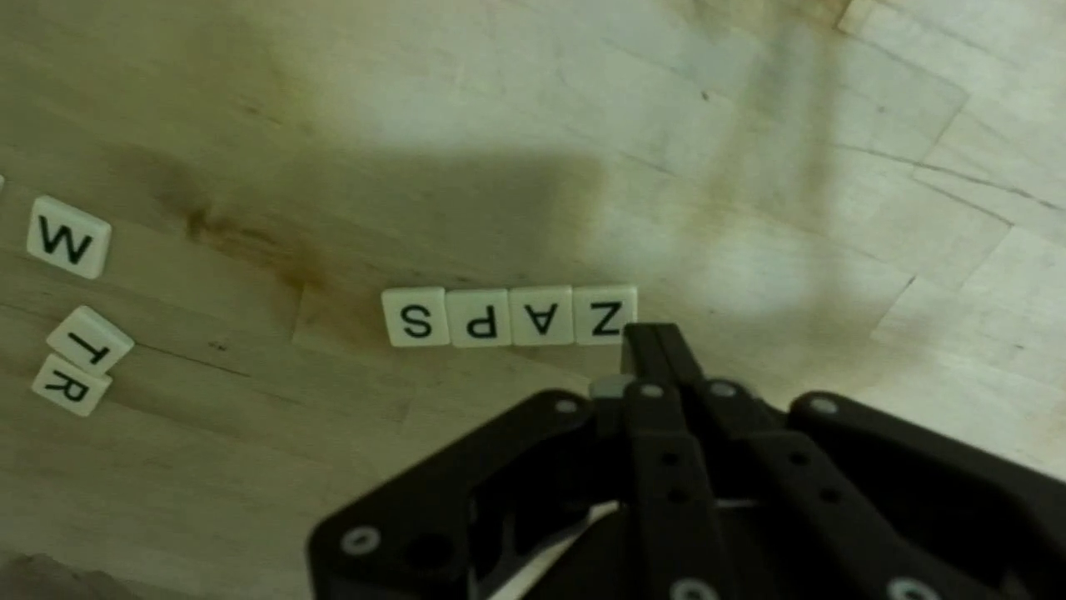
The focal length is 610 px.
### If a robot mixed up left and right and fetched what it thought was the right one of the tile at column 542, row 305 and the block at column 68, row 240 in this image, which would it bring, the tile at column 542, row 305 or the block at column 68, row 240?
The block.

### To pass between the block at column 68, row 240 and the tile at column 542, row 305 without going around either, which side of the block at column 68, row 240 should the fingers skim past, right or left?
Right.

